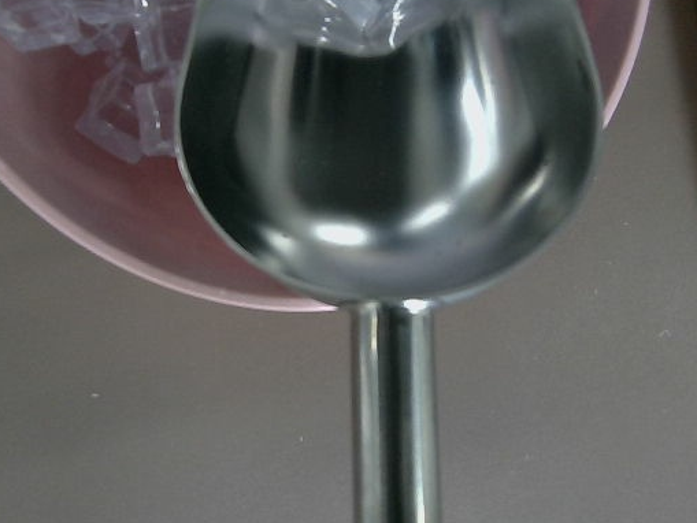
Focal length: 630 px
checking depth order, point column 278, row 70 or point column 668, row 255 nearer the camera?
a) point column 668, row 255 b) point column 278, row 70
b
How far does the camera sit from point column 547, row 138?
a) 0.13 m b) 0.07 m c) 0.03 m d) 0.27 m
a
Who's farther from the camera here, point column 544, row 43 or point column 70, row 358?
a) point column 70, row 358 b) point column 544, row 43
a
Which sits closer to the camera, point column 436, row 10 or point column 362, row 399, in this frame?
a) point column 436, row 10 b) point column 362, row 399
b
